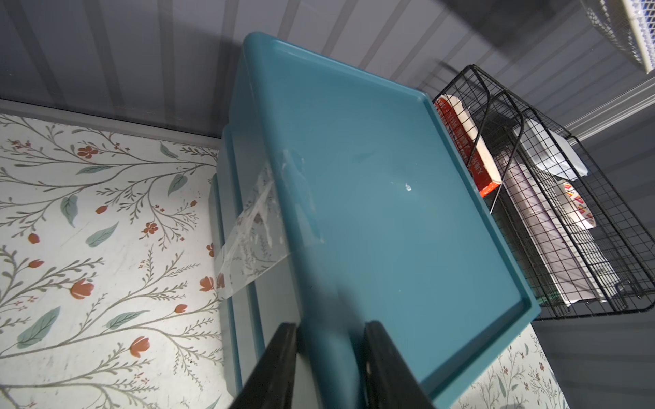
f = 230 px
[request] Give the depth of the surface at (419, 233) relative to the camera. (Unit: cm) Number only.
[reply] 14
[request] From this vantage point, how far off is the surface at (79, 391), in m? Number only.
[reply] 0.19
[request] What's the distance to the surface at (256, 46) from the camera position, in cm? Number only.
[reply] 14
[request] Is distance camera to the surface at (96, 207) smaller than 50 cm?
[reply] yes
